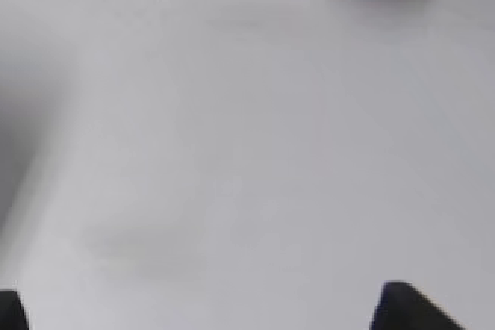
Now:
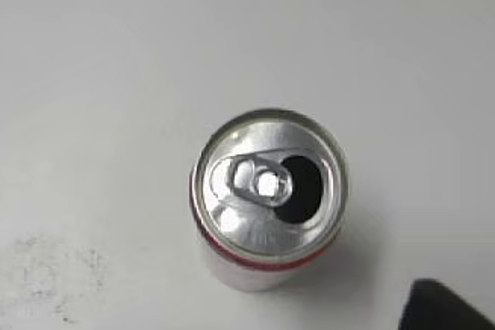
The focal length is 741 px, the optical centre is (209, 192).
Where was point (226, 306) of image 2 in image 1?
out of view
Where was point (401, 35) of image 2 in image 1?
out of view
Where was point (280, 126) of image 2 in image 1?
out of view
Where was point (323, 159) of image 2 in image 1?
out of view
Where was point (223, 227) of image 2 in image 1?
out of view
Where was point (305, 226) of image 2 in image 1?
out of view
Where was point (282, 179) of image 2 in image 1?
out of view
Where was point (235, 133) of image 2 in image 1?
out of view
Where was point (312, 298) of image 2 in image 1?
out of view
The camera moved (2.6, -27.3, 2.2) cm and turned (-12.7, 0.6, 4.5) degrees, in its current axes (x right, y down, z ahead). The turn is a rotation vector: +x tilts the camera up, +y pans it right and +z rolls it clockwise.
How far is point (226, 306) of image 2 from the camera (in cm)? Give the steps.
In image 1: out of view, so can't triangulate
Depth ≈ 37.8 cm
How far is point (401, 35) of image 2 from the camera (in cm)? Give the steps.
In image 1: out of view, so can't triangulate
Depth ≈ 40.5 cm
